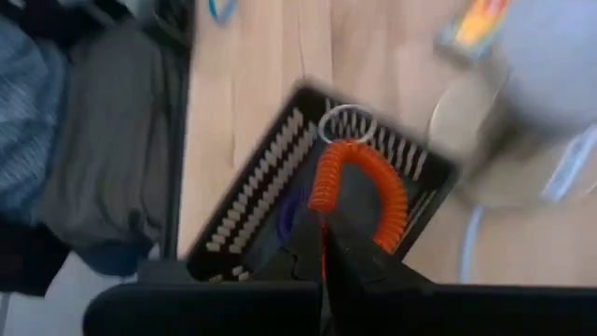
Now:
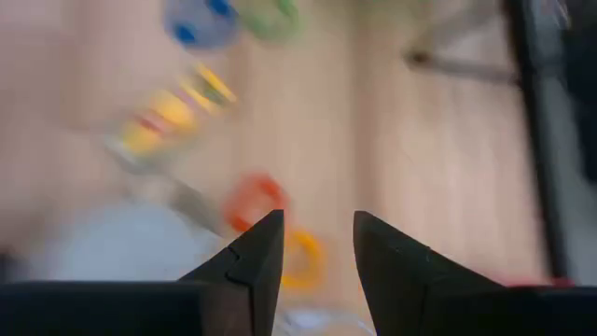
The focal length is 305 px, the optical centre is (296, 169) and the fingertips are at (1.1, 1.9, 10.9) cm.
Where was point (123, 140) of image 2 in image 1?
[455, 28]
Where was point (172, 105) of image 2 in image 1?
out of view
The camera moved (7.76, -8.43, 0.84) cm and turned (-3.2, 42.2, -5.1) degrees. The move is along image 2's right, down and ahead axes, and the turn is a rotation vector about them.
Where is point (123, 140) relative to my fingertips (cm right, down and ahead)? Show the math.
Match in image 1: (455, 28)
Lens distortion: small
With the camera's turn undone = (455, 28) rotated by (3.2, -42.2, 5.1) degrees = (229, 25)
Shift in y = 25 - 140 = -115 px
Pixels from centre = 25 - 169 = -144 px
Depth = (focal length * move down - pixels from centre * move ahead) / shift = (305 * (-8.43) - (-144) * 0.84) / (-115) = (-2571.15 - (-120.96)) / (-115) = -2450.19 / (-115) = 21.3 cm
Right of the camera = (x - centre x) * depth / focal length = (123 - 296) * 21.3 / 305 = -12.1 cm
Down from the camera = (y - centre y) * depth / focal length = (140 - 169) * 21.3 / 305 = -2.0 cm
From the fingertips = (right, down, depth) - fingertips = (-12.1, -2.0, 21.3) - (1.1, 1.9, 10.9) = (-13.2, -3.9, 10.4) cm
Between the fingers? no
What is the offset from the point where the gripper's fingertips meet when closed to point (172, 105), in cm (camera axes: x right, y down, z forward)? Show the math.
Match in image 1: out of view, so can't triangulate
Depth ≈ 23.0 cm
Right of the camera ≈ -9.5 cm
Down from the camera ≈ -4.8 cm
From the fingertips = (right, down, depth) - fingertips = (-9.5, -4.8, 23.0) - (1.1, 1.9, 10.9) = (-10.6, -6.7, 12.1) cm
Between the fingers? no
